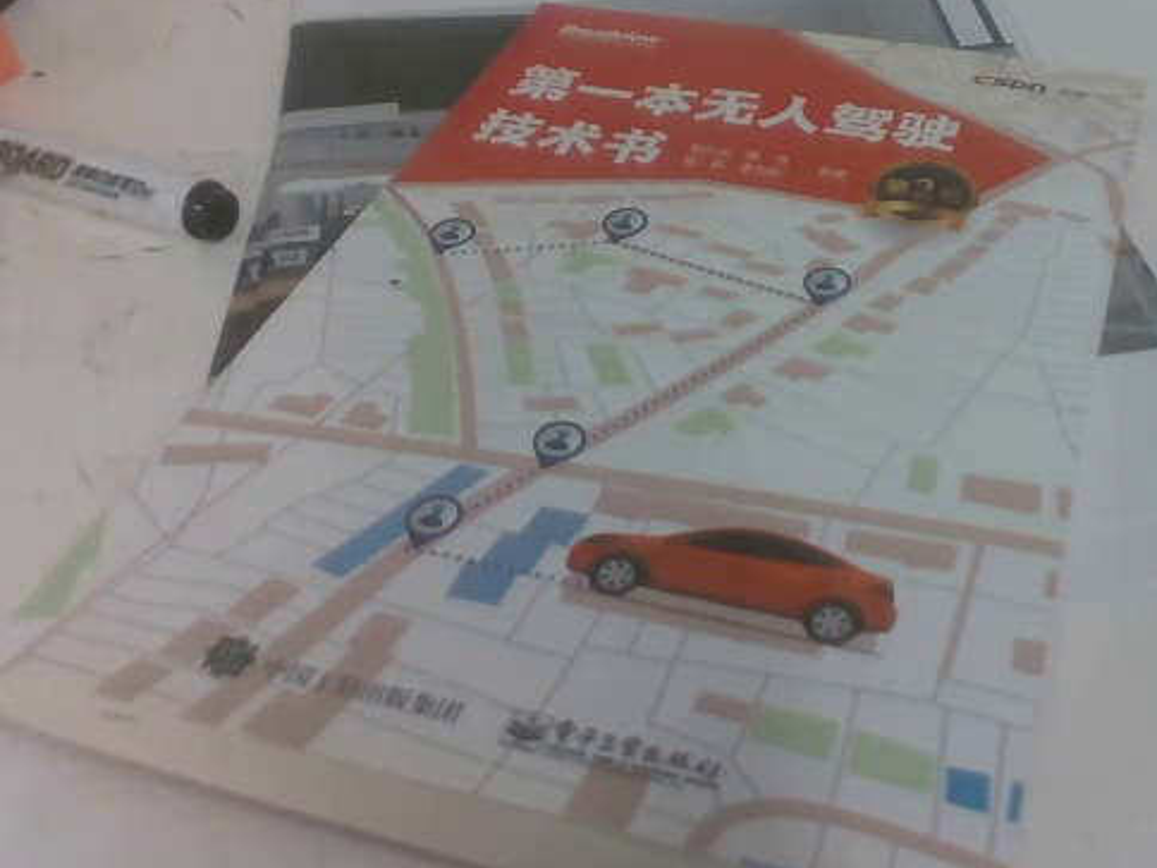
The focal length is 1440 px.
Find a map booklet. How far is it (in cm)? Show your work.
Pixel: (608, 541)
Edge pixels: (213, 382), (1070, 516)
Size in pixels = √((1070 − 213)² + (516 − 382)²) = 867 px
Physical size ≈ 18.4 cm
Depth = focal length × physical size ÷ size in pixels = 1440 × 18.4 ÷ 867 = 30.6 cm
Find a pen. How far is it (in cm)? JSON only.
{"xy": [60, 170], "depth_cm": 39.0}
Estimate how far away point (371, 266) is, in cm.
34.4
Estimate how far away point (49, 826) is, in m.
0.246
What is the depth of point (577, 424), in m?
0.301
